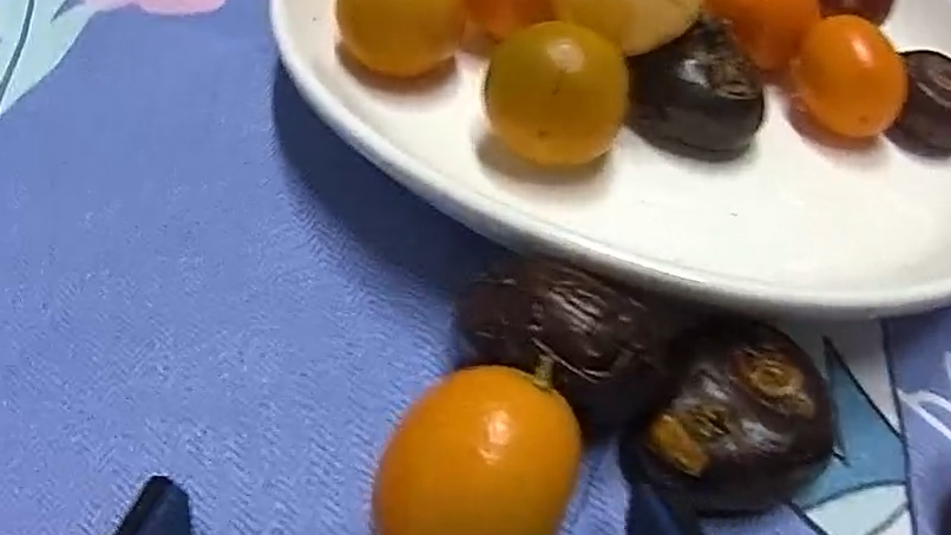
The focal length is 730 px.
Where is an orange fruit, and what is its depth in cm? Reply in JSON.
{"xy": [478, 468], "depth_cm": 10.9}
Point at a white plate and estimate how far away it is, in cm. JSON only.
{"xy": [806, 228], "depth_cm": 17.1}
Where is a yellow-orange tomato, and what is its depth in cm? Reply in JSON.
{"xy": [400, 4], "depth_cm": 18.5}
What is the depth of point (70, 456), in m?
0.15
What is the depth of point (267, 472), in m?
0.14
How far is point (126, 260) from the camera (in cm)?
18.3
